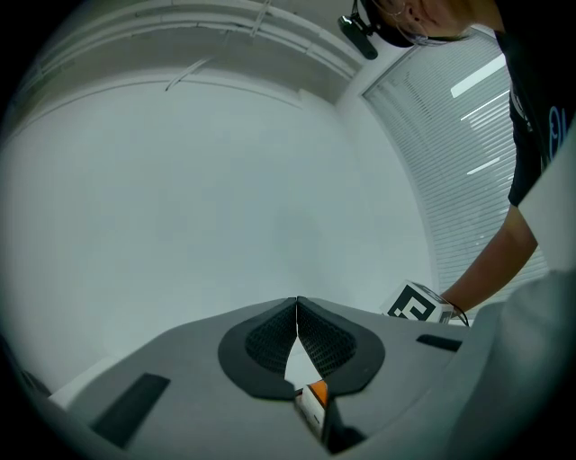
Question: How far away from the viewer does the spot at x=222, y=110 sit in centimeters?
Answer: 57.1 cm

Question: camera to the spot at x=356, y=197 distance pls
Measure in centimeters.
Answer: 80.7 cm

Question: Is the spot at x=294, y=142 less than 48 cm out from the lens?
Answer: No

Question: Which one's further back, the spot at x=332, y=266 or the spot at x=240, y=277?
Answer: The spot at x=332, y=266

